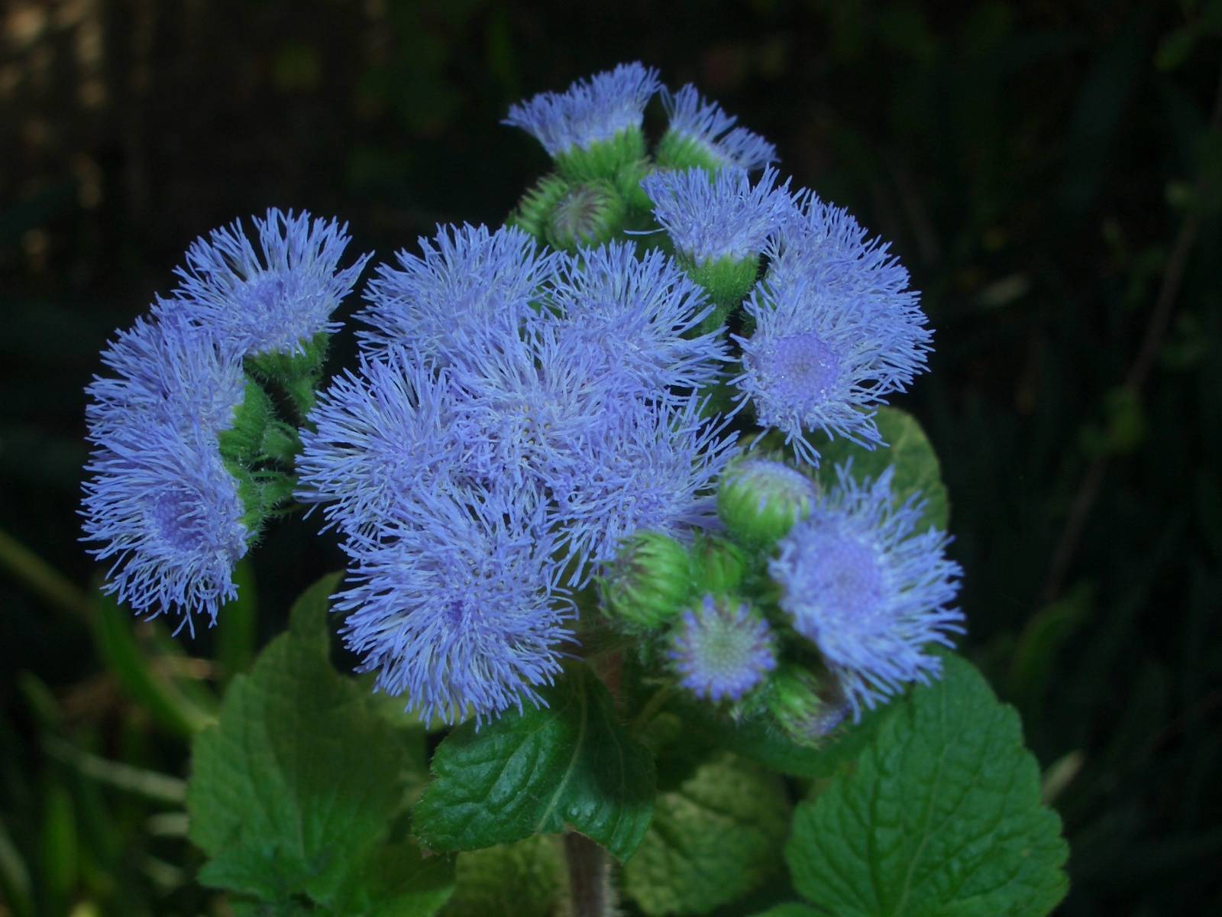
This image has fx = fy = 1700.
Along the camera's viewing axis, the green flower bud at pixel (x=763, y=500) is 4 inches out.
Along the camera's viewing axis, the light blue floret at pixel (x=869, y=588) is 4 inches out.
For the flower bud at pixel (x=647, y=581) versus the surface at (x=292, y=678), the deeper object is the surface at (x=292, y=678).
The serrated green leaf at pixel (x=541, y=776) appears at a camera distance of 4 inches.
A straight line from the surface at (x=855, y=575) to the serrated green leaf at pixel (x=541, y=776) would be 1 inch long.
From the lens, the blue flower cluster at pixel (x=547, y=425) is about 4 inches away.
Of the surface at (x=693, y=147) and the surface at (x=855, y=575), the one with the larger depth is the surface at (x=693, y=147).
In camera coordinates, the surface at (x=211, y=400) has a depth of 4 inches.
